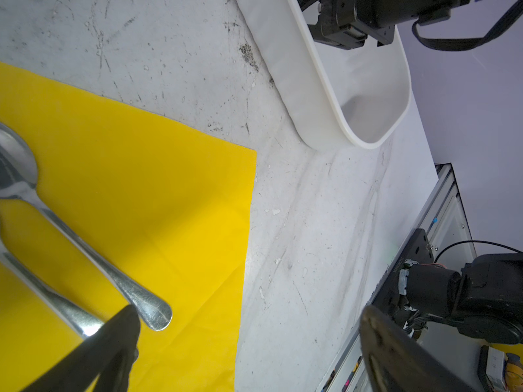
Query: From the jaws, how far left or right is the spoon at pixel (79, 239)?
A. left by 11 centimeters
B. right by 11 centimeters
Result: A. left by 11 centimeters
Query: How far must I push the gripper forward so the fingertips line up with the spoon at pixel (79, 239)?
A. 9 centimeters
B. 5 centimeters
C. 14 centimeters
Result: B. 5 centimeters
